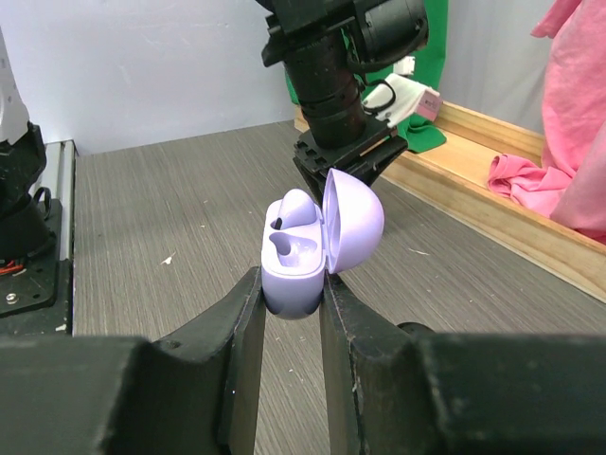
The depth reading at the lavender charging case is 11cm.
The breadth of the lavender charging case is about 5cm.
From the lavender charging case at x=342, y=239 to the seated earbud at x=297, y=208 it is 3cm.
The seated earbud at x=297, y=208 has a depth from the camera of 13cm.
